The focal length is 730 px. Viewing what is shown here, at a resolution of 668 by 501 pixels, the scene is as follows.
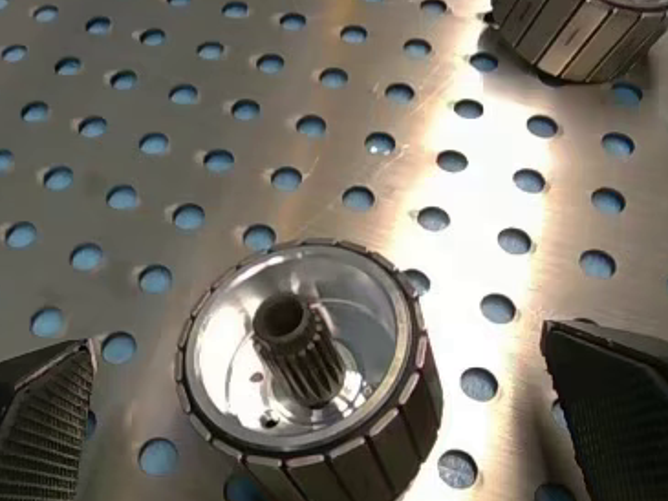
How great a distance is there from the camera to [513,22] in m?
0.162

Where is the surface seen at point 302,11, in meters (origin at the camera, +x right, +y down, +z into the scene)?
(-0.008, -0.058, 0.174)

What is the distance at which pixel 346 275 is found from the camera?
103 millimetres

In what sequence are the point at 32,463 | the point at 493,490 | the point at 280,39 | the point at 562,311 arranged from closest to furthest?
the point at 32,463
the point at 493,490
the point at 562,311
the point at 280,39

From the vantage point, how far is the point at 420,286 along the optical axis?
0.132 metres

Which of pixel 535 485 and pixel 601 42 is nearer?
pixel 535 485

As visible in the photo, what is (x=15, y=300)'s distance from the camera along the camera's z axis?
0.128 m

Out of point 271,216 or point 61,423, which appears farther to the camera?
point 271,216

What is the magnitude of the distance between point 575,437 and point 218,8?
12.9cm

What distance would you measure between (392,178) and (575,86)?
1.90 inches

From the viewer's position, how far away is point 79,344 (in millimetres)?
98

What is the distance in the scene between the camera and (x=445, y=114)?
0.512 ft

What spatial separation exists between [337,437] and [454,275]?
0.169ft

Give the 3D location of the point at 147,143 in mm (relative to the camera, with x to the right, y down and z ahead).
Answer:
(-40, -23, 151)

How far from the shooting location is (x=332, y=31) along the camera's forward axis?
0.558ft

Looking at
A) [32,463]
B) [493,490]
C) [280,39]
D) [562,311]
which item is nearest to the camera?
[32,463]

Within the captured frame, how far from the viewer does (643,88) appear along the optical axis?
0.532 feet

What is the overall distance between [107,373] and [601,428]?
76mm

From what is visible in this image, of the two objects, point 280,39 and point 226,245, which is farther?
point 280,39

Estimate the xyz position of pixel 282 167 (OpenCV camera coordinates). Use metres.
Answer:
(-0.011, -0.017, 0.147)

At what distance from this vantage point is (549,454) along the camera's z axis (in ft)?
0.374

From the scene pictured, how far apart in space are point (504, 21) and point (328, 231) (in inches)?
2.61

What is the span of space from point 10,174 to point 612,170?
0.122 meters
